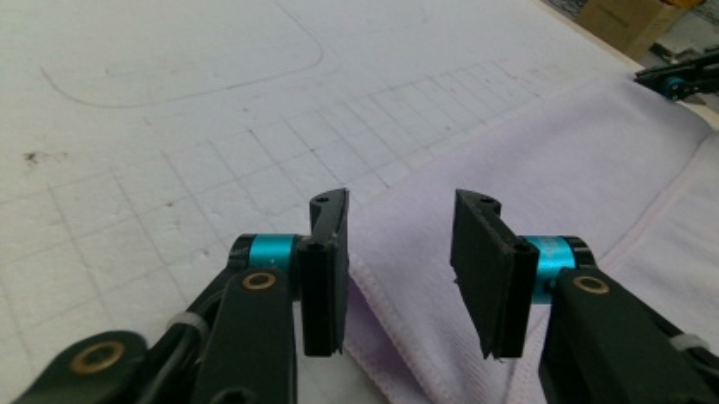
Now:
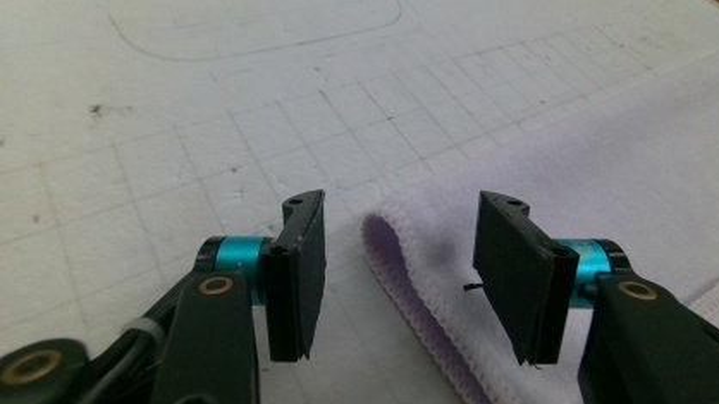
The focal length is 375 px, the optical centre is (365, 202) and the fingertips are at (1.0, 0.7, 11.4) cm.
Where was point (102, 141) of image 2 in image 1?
[38, 186]
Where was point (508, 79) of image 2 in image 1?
[418, 111]
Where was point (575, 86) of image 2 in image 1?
[475, 114]
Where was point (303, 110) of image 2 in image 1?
[233, 147]
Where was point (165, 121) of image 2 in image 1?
[102, 164]
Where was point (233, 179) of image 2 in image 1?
[169, 213]
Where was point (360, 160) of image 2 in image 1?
[286, 189]
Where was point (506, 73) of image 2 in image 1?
[416, 105]
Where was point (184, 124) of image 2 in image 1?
[120, 166]
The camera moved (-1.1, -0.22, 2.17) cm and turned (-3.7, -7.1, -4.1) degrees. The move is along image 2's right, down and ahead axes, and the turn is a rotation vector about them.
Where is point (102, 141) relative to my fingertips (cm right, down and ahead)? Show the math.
Match in image 1: (38, 186)
Lens distortion: small
Corrected for the turn = (38, 186) rotated by (3.7, 7.1, 4.1) degrees = (113, 144)
Parallax in x = 113 - 102 = 11 px
Pixels from centre = 113 - 365 = -252 px
Depth = (focal length · move right - pixels from centre · move ahead) / parallax = (375 · (-1.1) - (-252) · 2.17) / 11 = (-412.5 - (-546.84)) / 11 = 134.34 / 11 = 12.2 cm
Right of the camera = (x - centre x) · depth / focal length = (102 - 365) · 12.2 / 375 = -8.6 cm
Down from the camera = (y - centre y) · depth / focal length = (141 - 202) · 12.2 / 375 = -2.0 cm
Offset = (right, down, depth) - fingertips = (-8.6, -2.0, 12.2) - (1.0, 0.7, 11.4) = (-9.6, -2.7, 0.8) cm
Would the fingertips close on that exact spot? no
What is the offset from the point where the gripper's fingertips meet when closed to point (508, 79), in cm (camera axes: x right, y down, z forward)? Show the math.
Match in image 1: (418, 111)
Lens distortion: small
Corrected for the turn = (418, 111) rotated by (3.7, 7.1, 4.1) degrees = (476, 88)
Parallax in x = 476 - 508 = -32 px
Pixels from centre = 476 - 365 = 111 px
Depth = (focal length · move right - pixels from centre · move ahead) / parallax = (375 · (-1.1) - 111 · 2.17) / (-32) = (-412.5 - 240.87) / (-32) = -653.37 / (-32) = 20.4 cm
Right of the camera = (x - centre x) · depth / focal length = (508 - 365) · 20.4 / 375 = 7.8 cm
Down from the camera = (y - centre y) · depth / focal length = (79 - 202) · 20.4 / 375 = -6.7 cm
Offset = (right, down, depth) - fingertips = (7.8, -6.7, 20.4) - (1.0, 0.7, 11.4) = (6.8, -7.4, 9.0) cm
Would the fingertips close on that exact spot? no
